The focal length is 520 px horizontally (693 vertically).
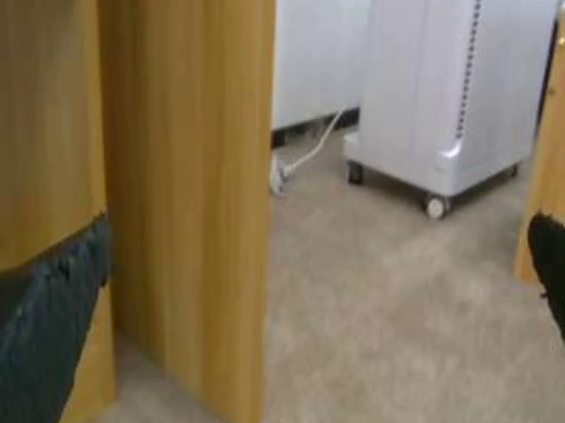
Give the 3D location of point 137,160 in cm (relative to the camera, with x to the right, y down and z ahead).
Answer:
(-19.0, -5.1, 68.3)

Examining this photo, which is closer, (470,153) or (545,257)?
(545,257)

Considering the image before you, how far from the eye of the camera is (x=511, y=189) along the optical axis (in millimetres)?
1469

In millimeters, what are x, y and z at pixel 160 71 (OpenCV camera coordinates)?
(-145, -125, 619)

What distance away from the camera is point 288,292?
0.94m

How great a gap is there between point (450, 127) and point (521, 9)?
0.31 meters

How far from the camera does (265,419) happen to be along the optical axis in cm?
67.0

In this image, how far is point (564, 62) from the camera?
0.93 metres

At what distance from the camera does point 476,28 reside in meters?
1.12

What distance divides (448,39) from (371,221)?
0.35m

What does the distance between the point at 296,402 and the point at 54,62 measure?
0.44 metres

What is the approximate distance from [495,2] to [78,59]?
950 mm

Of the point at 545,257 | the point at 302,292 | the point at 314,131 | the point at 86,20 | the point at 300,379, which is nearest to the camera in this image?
the point at 545,257

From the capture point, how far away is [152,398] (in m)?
0.69

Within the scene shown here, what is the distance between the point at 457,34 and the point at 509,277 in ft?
1.35

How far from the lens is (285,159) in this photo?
1.54 m

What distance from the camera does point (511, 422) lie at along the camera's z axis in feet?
2.26

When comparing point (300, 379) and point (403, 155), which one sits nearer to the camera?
point (300, 379)

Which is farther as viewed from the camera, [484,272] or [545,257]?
[484,272]

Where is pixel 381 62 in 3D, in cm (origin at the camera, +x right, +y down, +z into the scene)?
(24.6, -27.7, 129.2)

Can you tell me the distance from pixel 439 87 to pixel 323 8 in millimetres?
575

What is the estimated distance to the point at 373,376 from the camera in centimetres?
75.7

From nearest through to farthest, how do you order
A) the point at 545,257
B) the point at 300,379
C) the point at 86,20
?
the point at 545,257, the point at 86,20, the point at 300,379
